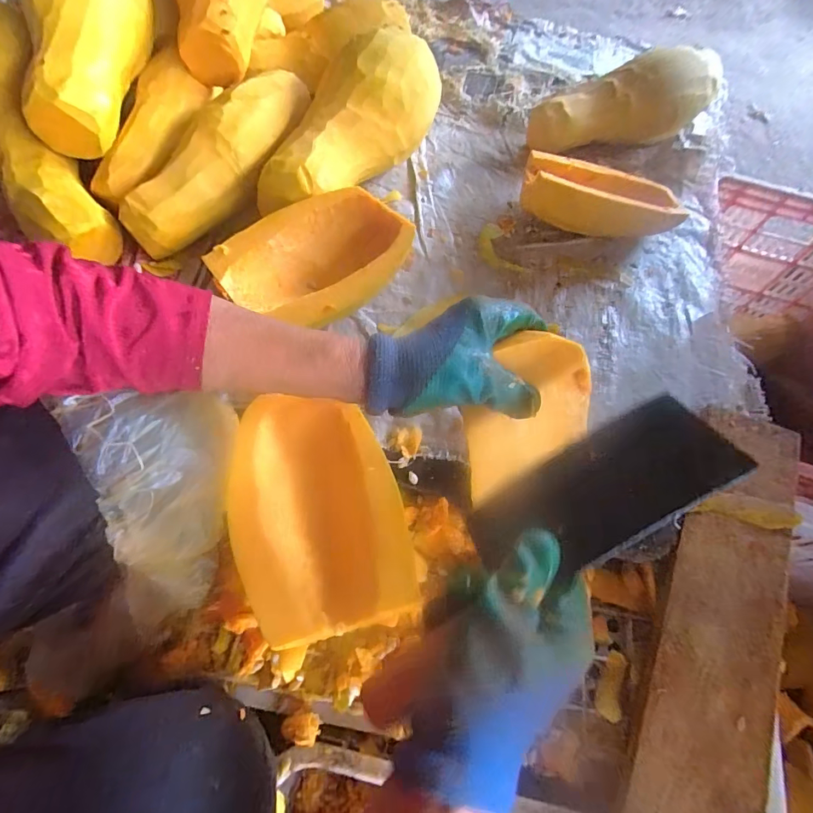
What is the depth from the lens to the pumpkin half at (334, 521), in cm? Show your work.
Opposite edges: (291, 396), (291, 648)
Actual size parallel to the image plane ~ 21.3 cm
Size in the image = 648 - 396 = 252 px
Focal length ~ 440 px
Distance from the camera = focal length * actual size / size in the image = 440 * 21.3 / 252 = 37.2 cm
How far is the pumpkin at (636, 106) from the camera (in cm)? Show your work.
Opposite edges: (528, 148), (719, 59)
Actual size parallel to the image plane ~ 31.7 cm
Size in the image = sqrt((719 - 528)**2 + (148 - 59)**2) = 211 px
Distance from the camera = focal length * actual size / size in the image = 440 * 31.7 / 211 = 66.1 cm
